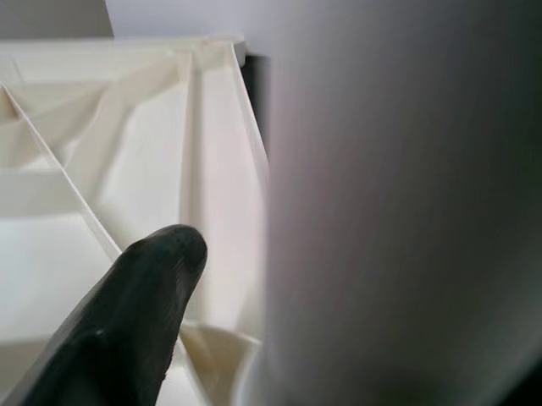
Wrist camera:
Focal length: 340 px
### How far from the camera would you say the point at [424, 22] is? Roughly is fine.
0.09 metres.

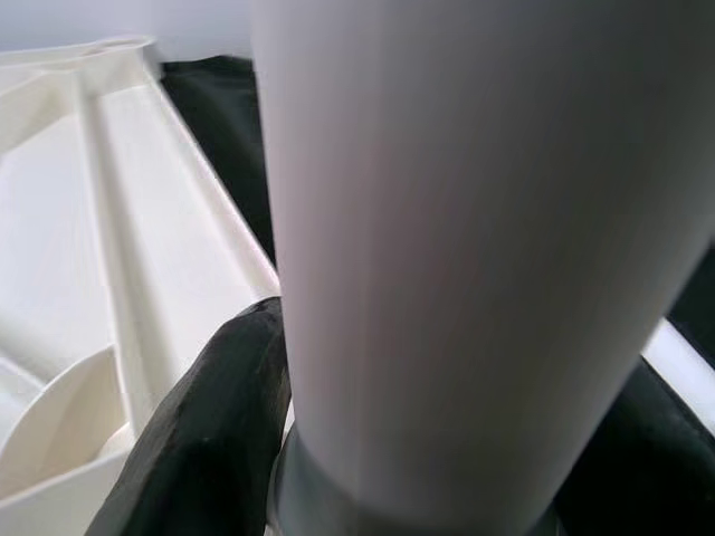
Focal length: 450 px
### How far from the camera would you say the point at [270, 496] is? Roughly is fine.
0.07 metres.

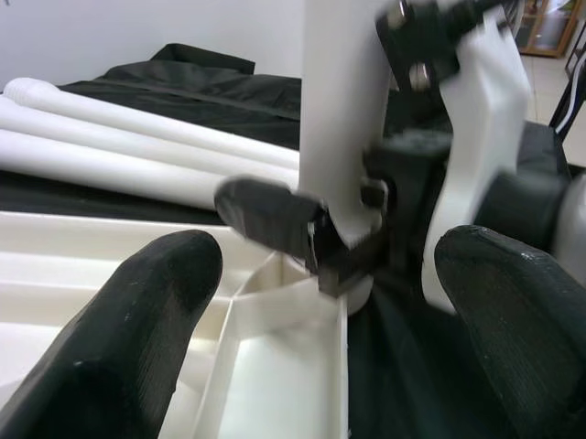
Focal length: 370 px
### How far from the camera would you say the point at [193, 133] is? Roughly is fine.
0.34 metres.

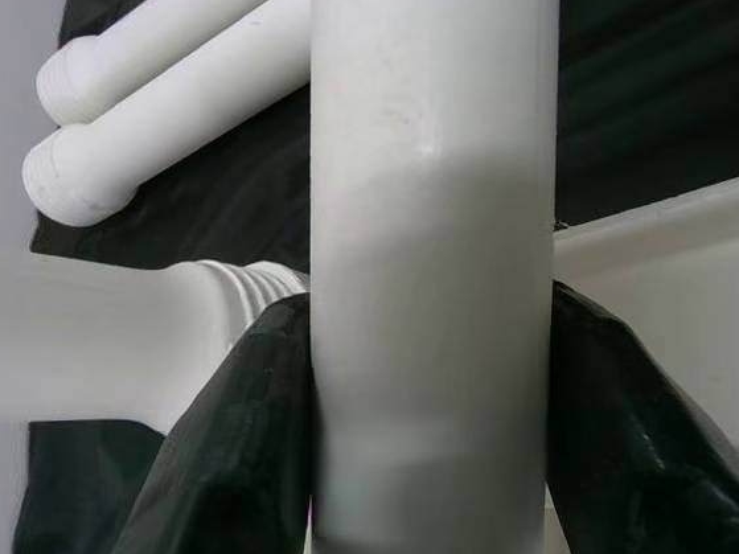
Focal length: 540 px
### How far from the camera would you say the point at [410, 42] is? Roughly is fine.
0.07 metres.

